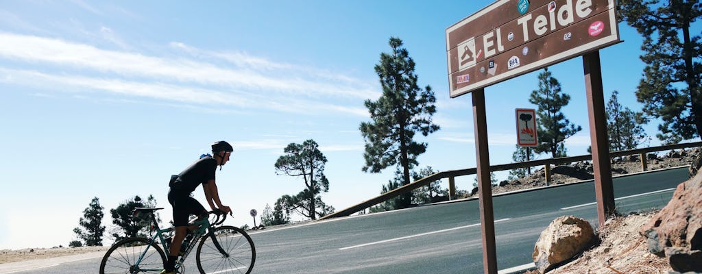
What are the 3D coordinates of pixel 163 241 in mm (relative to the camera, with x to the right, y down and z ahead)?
(-2436, 1358, 6297)

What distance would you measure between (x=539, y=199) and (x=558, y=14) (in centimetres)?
977

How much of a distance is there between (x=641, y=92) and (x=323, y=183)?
29.1 metres

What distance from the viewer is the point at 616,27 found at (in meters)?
4.71

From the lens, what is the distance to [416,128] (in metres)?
35.5

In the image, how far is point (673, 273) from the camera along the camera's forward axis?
136 inches

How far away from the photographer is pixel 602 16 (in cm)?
485

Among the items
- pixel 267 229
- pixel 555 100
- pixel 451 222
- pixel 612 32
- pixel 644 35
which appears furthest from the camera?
pixel 555 100

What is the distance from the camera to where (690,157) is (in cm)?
2361

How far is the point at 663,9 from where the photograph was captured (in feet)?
104

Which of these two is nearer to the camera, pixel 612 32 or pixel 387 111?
pixel 612 32

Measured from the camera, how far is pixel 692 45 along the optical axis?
32188mm

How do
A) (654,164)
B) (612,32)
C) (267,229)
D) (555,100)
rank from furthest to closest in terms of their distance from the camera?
(555,100)
(654,164)
(267,229)
(612,32)

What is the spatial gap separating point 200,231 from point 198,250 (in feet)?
0.99

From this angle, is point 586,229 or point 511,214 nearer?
point 586,229

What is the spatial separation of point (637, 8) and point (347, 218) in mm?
28464

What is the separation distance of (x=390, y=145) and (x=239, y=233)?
29.0m

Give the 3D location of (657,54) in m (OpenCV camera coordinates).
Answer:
(21.12, -5.69, 33.38)

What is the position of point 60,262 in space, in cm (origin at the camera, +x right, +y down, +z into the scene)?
(-572, 248, 955)

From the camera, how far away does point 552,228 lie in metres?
5.48

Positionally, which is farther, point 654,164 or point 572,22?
point 654,164

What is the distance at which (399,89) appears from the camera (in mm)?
36000

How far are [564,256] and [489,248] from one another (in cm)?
86
